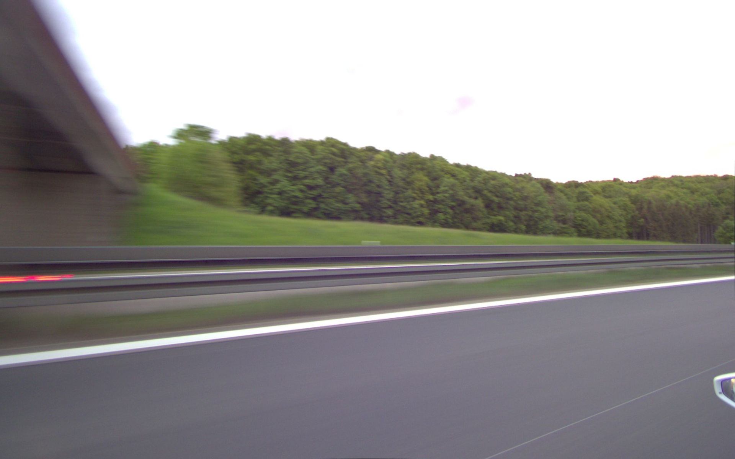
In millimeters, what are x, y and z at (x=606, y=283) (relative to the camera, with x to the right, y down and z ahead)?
(7047, 1457, 11228)

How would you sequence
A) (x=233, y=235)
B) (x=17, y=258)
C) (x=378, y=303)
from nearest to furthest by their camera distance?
(x=17, y=258)
(x=378, y=303)
(x=233, y=235)

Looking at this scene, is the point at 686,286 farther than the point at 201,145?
No

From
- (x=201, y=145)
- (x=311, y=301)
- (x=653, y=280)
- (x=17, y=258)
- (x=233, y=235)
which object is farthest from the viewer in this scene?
(x=201, y=145)

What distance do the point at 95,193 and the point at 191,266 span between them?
43.3 feet

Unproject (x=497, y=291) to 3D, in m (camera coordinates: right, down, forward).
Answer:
(3.10, 1.38, 9.22)

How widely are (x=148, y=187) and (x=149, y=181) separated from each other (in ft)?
4.43

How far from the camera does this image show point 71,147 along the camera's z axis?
55.7 ft

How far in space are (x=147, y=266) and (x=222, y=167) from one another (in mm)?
35901

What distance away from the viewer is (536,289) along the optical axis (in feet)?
32.3

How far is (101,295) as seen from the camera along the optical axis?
5.03 m

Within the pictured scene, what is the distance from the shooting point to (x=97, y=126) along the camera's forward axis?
49.2ft

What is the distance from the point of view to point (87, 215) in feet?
56.4

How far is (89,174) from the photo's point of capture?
1730 centimetres

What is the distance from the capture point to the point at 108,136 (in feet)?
53.5

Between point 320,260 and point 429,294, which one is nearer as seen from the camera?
point 429,294

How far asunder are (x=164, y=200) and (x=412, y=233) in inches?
737

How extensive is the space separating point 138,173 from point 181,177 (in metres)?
19.2

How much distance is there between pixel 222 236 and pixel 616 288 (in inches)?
800

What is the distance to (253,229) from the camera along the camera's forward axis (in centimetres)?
2467

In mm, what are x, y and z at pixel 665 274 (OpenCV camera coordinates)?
(10821, 1477, 13832)

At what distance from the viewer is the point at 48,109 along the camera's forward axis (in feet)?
35.3

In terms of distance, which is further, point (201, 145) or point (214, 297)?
point (201, 145)
